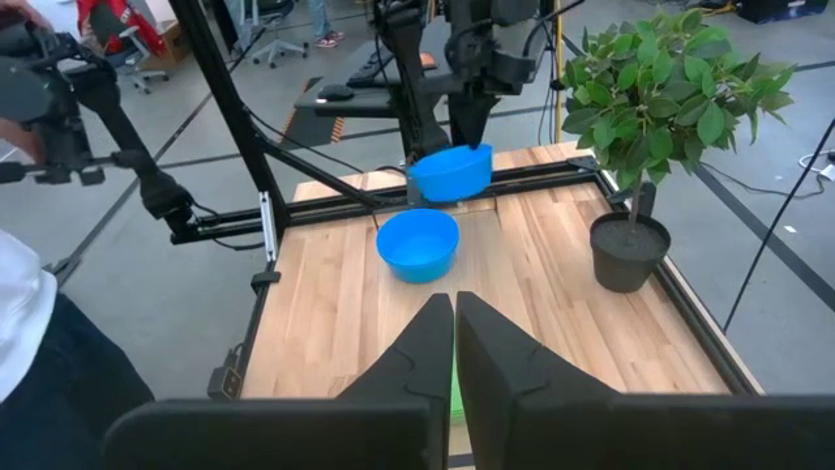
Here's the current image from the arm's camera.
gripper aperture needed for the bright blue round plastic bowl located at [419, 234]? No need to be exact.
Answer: 11 centimetres
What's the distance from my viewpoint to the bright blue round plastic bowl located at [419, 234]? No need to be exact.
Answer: 64 centimetres
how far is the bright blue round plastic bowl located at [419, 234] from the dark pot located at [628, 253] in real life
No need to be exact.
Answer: 34 centimetres
